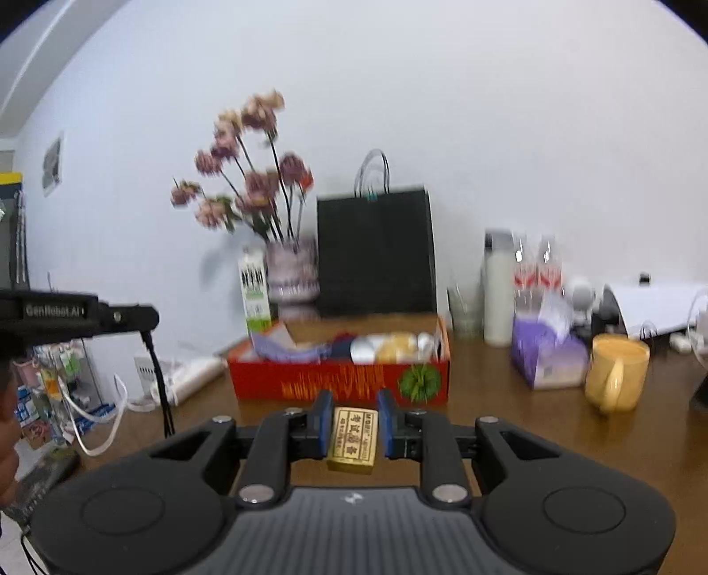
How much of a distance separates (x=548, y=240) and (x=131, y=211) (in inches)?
54.25

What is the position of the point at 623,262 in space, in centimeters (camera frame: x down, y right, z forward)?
(-13.7, 65.3, 60.3)

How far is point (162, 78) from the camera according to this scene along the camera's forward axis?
0.825m

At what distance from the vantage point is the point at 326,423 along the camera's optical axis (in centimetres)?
9.9

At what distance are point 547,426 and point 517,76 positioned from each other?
765 millimetres

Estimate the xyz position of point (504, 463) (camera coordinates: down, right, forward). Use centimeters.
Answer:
(3.3, 3.4, 6.5)

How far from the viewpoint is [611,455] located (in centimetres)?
25.8

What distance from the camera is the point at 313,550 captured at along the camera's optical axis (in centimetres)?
4.2

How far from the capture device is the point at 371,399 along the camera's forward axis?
0.442 metres

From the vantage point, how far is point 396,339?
0.541 m

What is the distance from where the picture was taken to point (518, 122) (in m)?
0.600

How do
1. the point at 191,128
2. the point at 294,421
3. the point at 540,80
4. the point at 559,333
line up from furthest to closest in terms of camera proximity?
the point at 191,128, the point at 540,80, the point at 559,333, the point at 294,421

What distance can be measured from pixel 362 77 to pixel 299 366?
72.2 centimetres

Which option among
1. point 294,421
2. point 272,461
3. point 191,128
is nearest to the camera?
point 272,461

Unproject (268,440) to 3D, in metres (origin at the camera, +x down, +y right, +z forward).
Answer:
(0.031, -0.022, 0.078)

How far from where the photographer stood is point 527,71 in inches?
21.62

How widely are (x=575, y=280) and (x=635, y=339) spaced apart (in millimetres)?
196

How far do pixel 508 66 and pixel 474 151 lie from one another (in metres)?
0.265

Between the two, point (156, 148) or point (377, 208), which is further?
point (156, 148)

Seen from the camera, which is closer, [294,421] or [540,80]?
[294,421]

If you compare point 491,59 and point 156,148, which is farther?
point 156,148

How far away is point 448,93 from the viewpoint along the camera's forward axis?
62.9 cm

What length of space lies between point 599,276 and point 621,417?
1.510 ft
